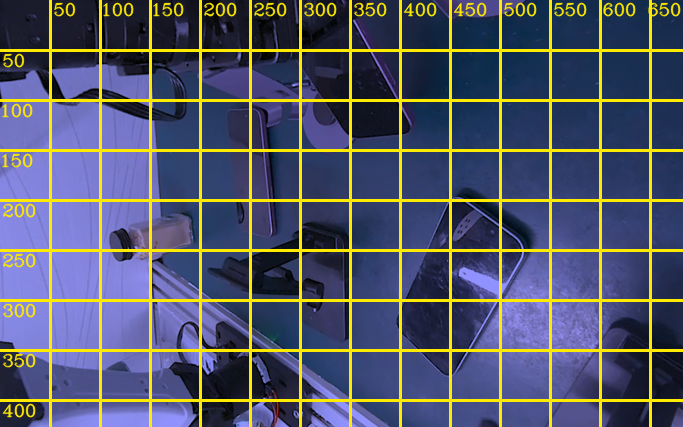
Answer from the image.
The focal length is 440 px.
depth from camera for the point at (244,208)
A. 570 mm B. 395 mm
A
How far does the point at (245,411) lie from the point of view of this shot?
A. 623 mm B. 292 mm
A
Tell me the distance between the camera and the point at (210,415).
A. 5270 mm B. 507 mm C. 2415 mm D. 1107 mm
B
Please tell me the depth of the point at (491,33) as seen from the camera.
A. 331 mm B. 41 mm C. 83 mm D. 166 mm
A
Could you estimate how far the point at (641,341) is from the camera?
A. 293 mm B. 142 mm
A
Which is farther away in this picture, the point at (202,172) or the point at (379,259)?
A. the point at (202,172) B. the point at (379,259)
A
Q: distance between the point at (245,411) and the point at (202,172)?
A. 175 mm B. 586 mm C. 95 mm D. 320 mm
D
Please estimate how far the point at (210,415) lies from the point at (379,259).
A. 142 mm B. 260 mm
B
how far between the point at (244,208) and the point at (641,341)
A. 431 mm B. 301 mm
A
